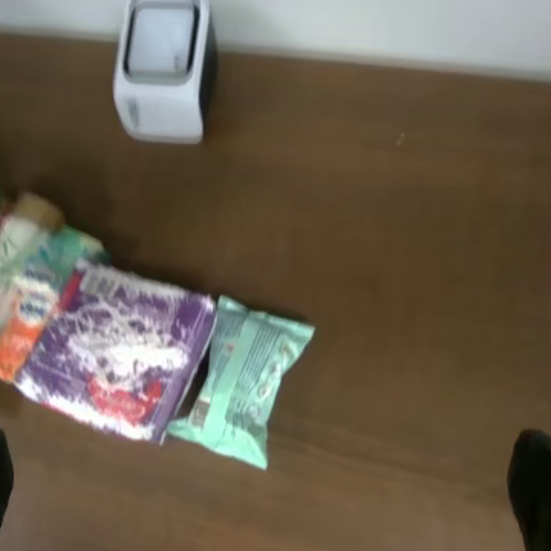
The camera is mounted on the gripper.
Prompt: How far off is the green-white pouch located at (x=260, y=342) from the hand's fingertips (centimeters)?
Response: I'd put it at 30.1 centimeters.

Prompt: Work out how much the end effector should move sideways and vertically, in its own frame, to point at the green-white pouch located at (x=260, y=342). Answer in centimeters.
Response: You'd move 0.3 centimeters right and 14.3 centimeters down.

